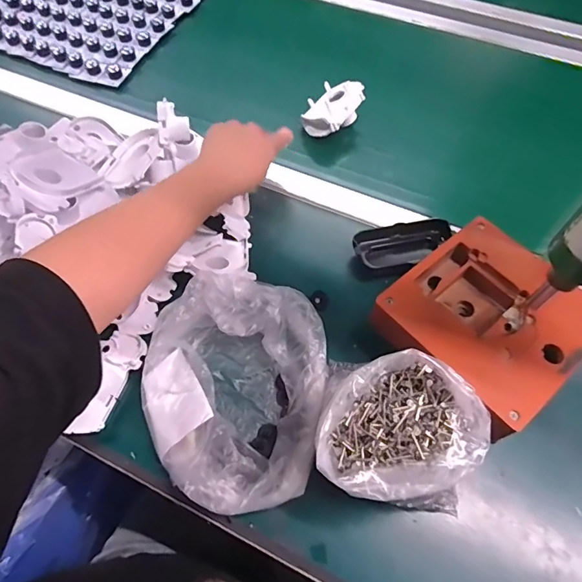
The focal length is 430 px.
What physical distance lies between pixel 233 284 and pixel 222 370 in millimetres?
91

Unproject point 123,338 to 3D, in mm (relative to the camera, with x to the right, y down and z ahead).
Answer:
(-167, 47, 425)

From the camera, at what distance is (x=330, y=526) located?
13.88 inches

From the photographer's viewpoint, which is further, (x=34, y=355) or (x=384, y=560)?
(x=384, y=560)

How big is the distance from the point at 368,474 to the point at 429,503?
94mm

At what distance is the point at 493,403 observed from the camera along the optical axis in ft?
1.108

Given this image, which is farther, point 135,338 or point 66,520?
point 66,520

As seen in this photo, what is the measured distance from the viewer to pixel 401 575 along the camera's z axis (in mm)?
337

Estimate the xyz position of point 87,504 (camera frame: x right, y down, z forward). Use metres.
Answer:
(-0.269, 0.282, 0.567)

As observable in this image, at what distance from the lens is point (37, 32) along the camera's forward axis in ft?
2.202

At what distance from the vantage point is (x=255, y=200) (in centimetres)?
52.7

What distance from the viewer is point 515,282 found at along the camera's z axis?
1.277ft

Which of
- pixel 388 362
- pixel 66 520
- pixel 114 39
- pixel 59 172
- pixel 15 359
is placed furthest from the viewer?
pixel 114 39

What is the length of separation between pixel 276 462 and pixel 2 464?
0.201 meters

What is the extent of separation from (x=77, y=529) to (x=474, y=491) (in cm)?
47.6

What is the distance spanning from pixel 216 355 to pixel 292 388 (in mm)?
91

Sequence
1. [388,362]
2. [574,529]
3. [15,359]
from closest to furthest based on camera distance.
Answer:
1. [15,359]
2. [388,362]
3. [574,529]

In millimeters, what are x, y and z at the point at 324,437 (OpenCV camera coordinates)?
(23, 103, 302)

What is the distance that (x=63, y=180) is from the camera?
1.424ft

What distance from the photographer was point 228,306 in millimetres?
384

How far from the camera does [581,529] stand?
1.159ft

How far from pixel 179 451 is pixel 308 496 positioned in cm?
11.5

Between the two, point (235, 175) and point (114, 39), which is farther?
point (114, 39)
